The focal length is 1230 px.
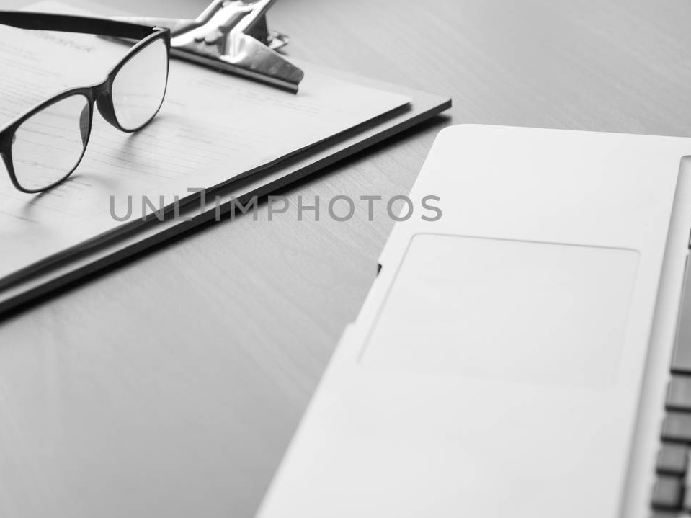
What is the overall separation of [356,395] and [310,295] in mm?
112

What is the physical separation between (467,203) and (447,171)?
0.04 m

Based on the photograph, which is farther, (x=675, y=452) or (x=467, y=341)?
(x=467, y=341)

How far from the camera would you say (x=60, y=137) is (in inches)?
24.2

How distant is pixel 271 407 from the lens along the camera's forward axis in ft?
1.50

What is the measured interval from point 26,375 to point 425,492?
0.57ft

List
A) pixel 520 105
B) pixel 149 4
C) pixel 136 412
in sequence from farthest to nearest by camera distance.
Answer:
1. pixel 149 4
2. pixel 520 105
3. pixel 136 412

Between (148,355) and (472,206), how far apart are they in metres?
0.17

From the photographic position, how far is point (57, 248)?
20.4 inches

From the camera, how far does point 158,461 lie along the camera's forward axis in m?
0.42

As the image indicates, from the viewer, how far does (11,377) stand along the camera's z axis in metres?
0.46

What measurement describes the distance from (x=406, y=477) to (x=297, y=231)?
215 millimetres

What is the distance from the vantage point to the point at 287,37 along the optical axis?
0.80m

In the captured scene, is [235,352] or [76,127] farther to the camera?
[76,127]

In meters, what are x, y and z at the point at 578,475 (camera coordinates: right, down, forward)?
(0.07, 0.07, 0.38)

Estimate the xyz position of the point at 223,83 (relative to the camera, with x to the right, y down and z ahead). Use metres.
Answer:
(-0.07, -0.10, 0.70)

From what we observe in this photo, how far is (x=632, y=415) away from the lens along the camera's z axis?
41 cm

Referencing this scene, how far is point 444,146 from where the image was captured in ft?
2.05

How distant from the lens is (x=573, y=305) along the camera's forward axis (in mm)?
483

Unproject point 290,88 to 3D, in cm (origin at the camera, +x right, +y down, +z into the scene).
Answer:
(-3, -10, 69)

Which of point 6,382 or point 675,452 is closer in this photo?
point 675,452

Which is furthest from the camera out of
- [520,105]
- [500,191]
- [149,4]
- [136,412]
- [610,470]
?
[149,4]

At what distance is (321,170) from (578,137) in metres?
0.13
